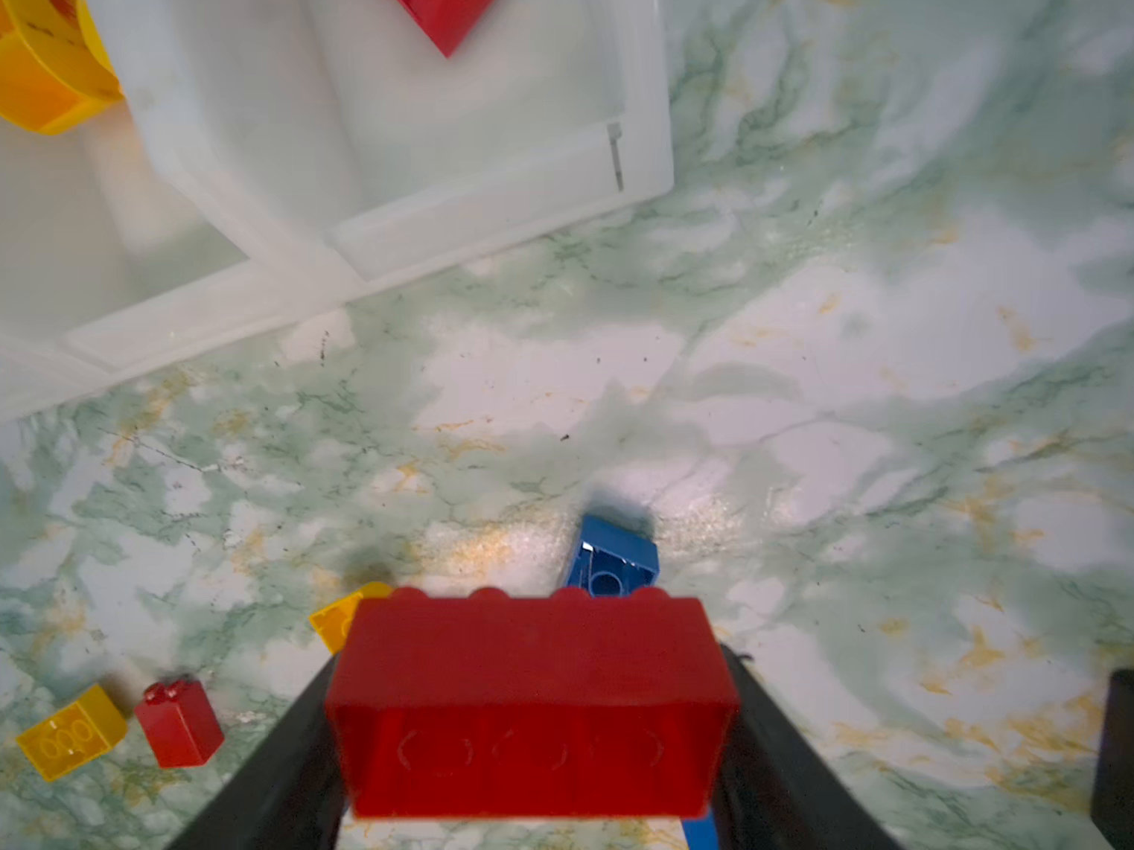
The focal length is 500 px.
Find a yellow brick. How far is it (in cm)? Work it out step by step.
Location: (83, 730)
Endpoints: (58, 712), (90, 759)
Size in pixels = √((90 − 58)² + (759 − 712)²) = 57 px
Real size ≈ 3.1 cm
Depth = focal length × real size ÷ size in pixels = 500 × 3.1 ÷ 57 = 27.2 cm
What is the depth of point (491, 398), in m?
0.21
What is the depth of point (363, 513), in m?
0.23
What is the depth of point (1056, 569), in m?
0.18
